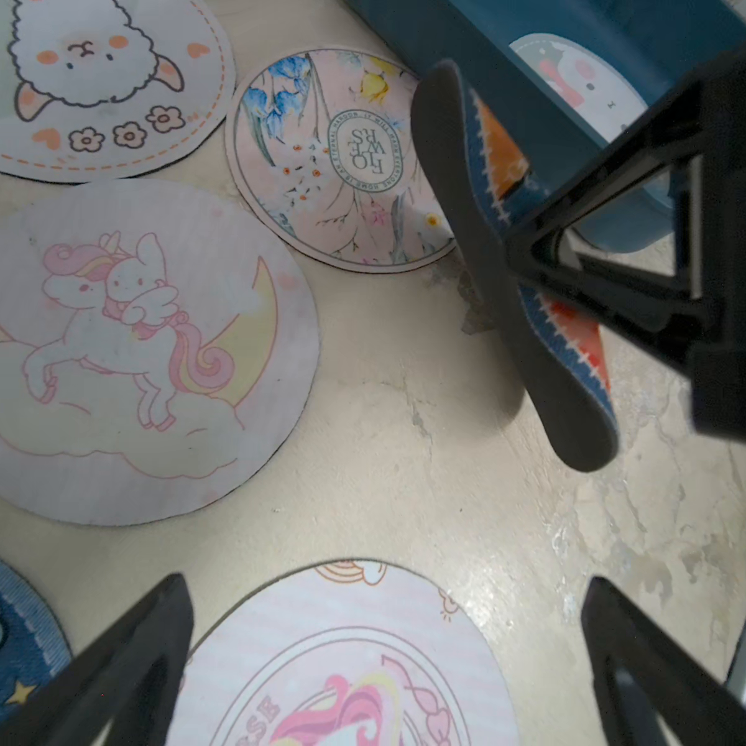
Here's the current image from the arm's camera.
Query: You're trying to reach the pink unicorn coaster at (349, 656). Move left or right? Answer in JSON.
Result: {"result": "left"}
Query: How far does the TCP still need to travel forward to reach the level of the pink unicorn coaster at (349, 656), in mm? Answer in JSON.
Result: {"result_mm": 56}
